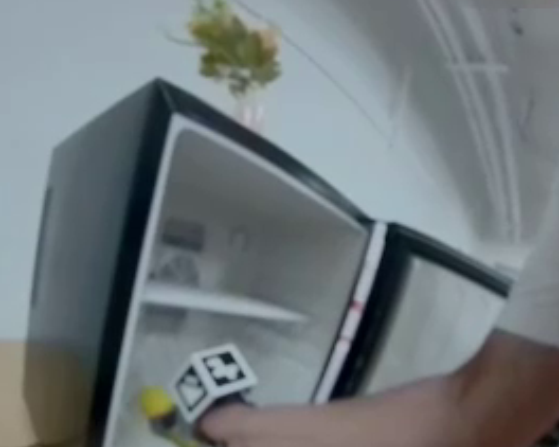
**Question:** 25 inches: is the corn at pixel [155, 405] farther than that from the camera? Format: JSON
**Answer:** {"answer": false}

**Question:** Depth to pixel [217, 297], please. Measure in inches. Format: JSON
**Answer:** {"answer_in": 17}

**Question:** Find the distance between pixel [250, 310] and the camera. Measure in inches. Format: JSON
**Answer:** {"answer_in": 16}

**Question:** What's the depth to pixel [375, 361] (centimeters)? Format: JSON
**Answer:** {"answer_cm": 49}

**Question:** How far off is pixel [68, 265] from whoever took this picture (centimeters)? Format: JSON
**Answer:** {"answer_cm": 30}

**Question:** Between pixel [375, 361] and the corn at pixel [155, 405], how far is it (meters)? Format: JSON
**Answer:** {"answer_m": 0.36}

